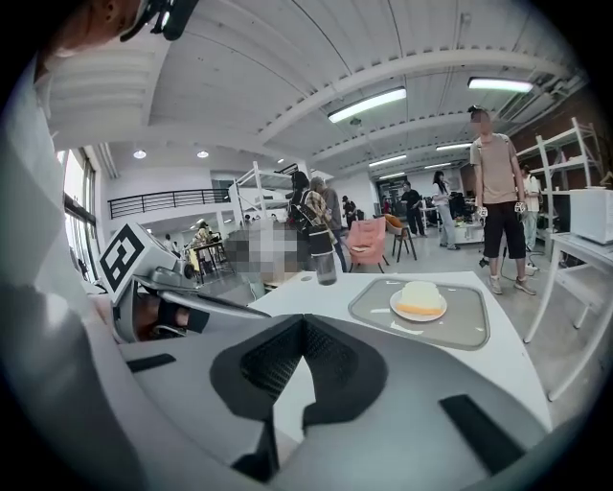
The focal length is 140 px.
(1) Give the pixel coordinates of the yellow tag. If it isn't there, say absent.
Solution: absent
